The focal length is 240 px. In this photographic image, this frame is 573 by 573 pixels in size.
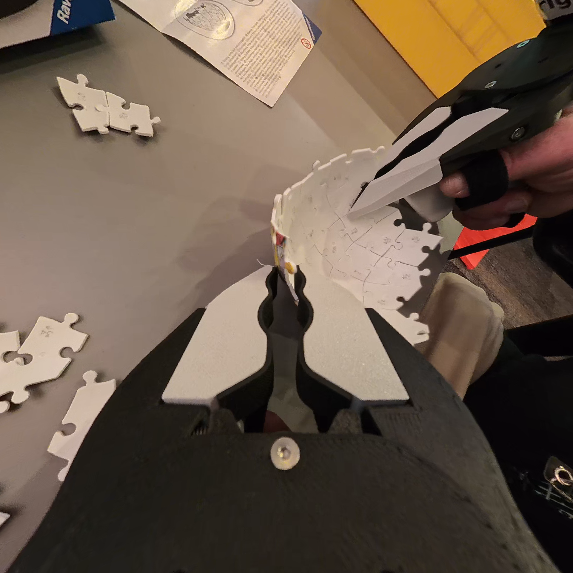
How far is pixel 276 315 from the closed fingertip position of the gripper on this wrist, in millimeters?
42

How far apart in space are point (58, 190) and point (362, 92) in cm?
30.0

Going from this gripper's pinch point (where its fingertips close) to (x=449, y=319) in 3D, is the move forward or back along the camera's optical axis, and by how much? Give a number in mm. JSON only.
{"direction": "forward", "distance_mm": 86}

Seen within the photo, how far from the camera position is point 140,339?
13.9 centimetres

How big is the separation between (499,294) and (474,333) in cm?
157.2

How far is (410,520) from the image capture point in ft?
0.133

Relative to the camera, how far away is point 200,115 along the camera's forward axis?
19.0cm

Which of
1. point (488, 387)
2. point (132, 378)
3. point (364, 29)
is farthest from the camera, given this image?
point (364, 29)

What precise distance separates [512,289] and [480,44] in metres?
1.681

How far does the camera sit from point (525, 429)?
6.37 inches

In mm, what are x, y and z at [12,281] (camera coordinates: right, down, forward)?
(-143, -2, 125)

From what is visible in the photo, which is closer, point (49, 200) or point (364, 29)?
point (49, 200)

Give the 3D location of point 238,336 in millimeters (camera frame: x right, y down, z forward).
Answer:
(-16, 17, 81)

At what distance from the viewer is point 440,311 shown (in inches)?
9.10

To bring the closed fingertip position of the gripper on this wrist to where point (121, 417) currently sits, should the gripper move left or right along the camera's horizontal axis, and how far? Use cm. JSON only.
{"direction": "left", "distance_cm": 4.1}

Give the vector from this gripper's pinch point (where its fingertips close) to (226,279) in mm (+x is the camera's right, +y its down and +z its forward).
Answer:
(-41, 6, 22)

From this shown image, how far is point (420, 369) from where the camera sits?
0.070 metres

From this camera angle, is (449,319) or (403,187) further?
(449,319)

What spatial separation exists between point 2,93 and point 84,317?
0.149 meters

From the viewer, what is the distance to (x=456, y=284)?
25.7 centimetres

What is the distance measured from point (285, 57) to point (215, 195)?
18.2cm

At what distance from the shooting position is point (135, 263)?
14.8 cm

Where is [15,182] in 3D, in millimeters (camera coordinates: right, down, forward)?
(-154, -59, 137)

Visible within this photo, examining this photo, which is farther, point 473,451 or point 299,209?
point 299,209

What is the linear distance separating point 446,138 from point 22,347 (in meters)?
0.265

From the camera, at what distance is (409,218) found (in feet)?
0.635

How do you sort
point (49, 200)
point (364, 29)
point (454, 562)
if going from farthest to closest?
point (364, 29) → point (49, 200) → point (454, 562)
